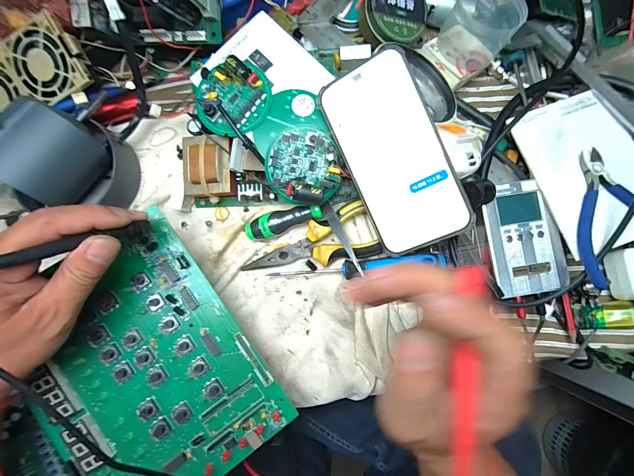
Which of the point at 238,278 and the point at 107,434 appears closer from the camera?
the point at 107,434

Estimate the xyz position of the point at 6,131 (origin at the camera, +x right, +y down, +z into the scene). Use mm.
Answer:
(-237, -81, 236)

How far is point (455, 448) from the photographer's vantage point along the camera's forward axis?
14.6 cm

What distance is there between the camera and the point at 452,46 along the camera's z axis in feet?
1.044

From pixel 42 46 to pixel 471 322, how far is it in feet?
1.372

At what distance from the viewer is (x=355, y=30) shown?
1.117ft

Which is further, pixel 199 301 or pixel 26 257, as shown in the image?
pixel 199 301

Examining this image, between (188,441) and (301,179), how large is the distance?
9.39 inches

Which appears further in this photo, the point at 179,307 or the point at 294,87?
the point at 294,87

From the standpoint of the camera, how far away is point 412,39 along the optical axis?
0.321 metres

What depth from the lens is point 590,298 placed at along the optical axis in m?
0.294

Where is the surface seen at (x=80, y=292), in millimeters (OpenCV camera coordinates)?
(-154, 35, 200)

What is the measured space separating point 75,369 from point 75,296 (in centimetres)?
8.8

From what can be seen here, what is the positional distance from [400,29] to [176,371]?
1.251 ft

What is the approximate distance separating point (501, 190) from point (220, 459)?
334 millimetres

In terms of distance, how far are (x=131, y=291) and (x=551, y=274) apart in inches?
14.47

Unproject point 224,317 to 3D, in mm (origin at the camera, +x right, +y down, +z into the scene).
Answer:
(-79, 68, 265)

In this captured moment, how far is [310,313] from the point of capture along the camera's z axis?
1.002ft

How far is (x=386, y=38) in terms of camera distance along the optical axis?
1.013 ft

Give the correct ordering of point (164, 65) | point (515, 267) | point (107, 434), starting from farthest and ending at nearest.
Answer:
point (164, 65), point (515, 267), point (107, 434)

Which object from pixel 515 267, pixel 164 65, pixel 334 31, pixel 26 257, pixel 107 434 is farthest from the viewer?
pixel 164 65

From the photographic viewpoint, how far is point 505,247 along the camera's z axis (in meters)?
0.278

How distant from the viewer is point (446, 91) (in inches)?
12.22
